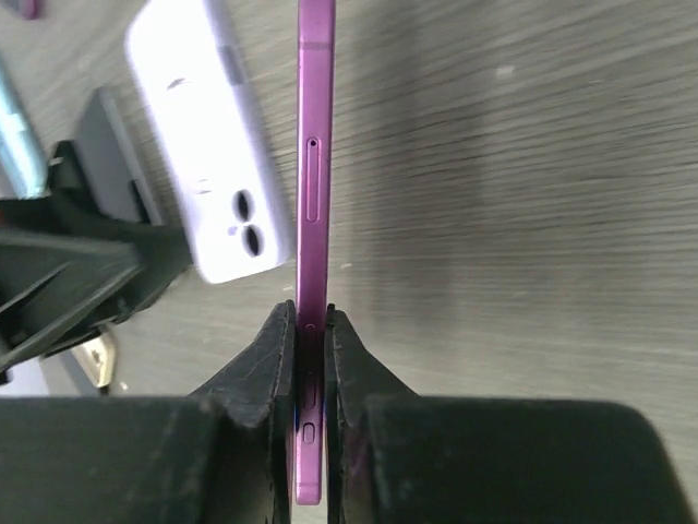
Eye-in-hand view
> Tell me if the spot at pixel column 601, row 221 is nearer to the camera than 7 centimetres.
No
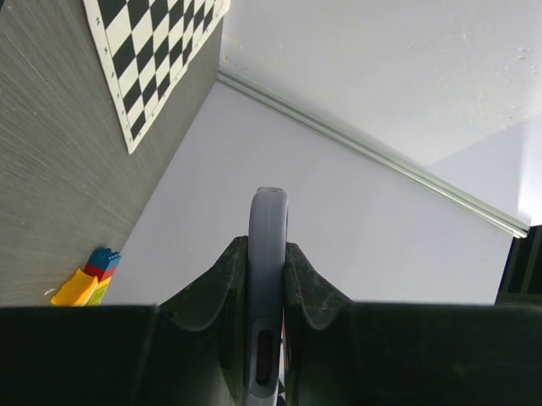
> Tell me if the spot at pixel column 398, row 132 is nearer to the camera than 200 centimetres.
Yes
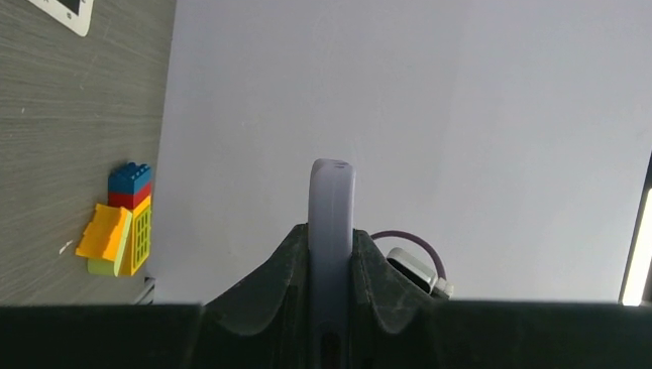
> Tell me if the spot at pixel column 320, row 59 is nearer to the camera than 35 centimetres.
No
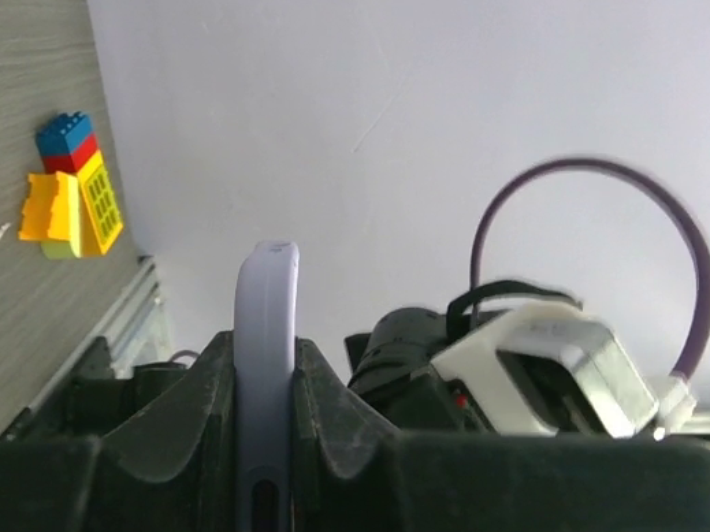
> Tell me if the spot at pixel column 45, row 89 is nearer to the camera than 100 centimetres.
Yes
